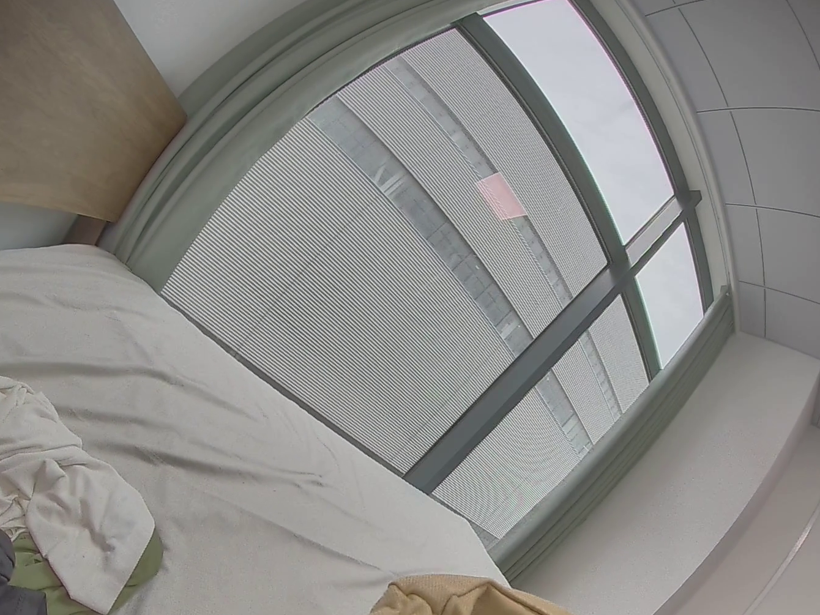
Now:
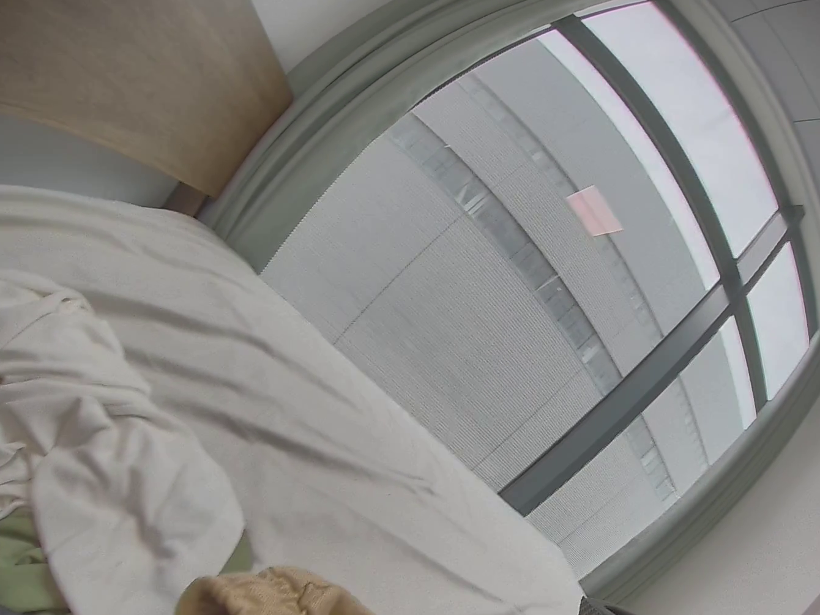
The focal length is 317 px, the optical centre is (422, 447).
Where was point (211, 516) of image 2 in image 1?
[132, 522]
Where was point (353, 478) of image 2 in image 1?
[241, 481]
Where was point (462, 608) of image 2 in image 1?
[335, 575]
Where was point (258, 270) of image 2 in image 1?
[159, 289]
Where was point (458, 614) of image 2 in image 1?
[331, 579]
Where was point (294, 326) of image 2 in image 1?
[193, 345]
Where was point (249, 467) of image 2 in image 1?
[156, 484]
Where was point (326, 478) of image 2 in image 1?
[217, 484]
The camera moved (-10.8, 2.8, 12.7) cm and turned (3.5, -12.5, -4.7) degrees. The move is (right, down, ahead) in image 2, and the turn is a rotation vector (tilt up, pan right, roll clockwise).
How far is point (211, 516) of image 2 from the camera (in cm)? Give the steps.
Same point in image 1: (132, 522)
Lens distortion: too large to triangulate
Depth by eye ≈ 18.8 cm
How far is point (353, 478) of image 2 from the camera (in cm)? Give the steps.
Same point in image 1: (241, 481)
Lens distortion: too large to triangulate
Depth by eye ≈ 43.2 cm
